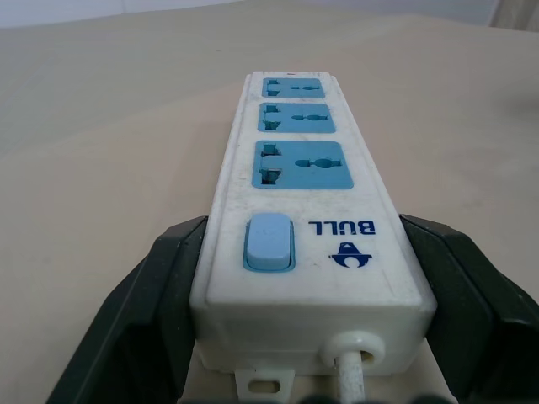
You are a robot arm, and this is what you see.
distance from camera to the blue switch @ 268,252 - 7.7 centimeters
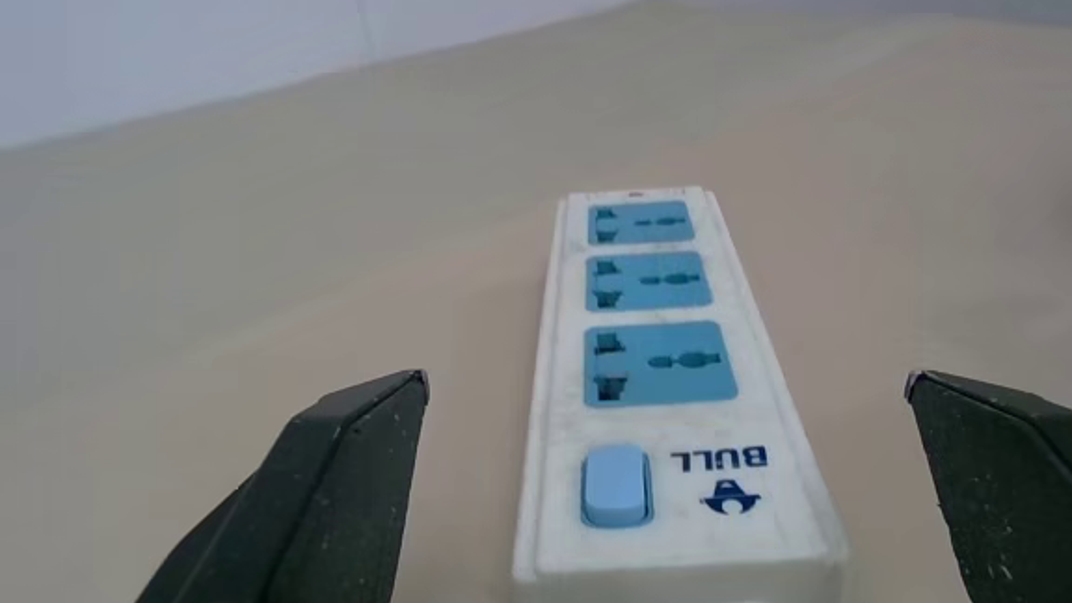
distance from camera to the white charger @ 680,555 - 11.8 centimeters
